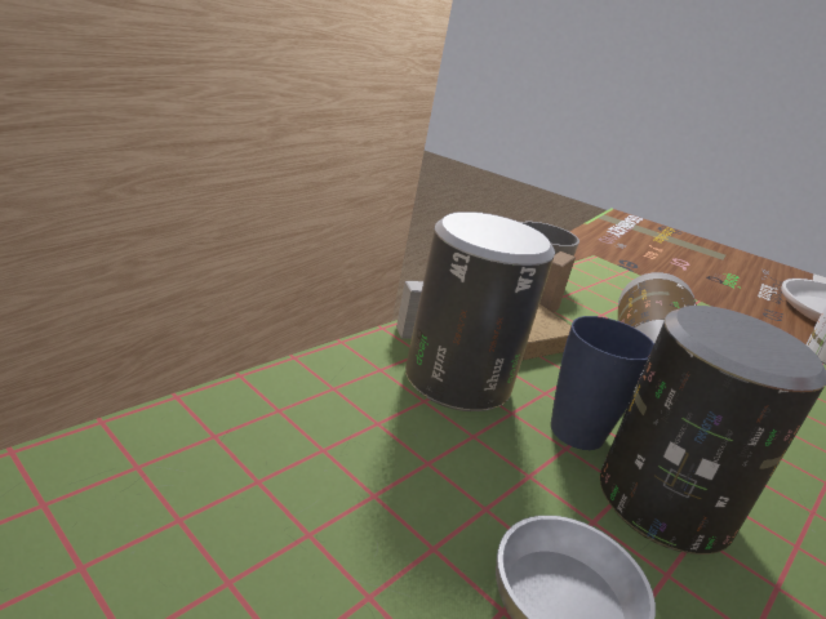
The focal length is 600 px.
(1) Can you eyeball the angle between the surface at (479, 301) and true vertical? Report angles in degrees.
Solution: 0 deg.
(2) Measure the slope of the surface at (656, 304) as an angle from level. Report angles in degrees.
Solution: 25 deg.
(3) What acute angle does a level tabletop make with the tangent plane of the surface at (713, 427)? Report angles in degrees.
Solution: 90 deg.
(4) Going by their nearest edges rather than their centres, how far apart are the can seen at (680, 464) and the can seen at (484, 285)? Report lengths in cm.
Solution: 7.2 centimeters.
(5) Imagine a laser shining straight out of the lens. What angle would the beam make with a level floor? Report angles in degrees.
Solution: 27 deg.
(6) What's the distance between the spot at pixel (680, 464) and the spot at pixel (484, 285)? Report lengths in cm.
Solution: 13.4 centimeters.
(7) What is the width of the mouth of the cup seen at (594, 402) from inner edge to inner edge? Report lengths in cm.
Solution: 4.8 centimeters.
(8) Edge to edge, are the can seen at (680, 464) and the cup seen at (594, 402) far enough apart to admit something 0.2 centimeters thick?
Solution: Yep.
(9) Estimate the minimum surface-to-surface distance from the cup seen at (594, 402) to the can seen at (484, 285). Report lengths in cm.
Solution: 2.2 centimeters.
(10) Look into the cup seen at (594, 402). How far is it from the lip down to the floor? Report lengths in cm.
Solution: 6.4 centimeters.
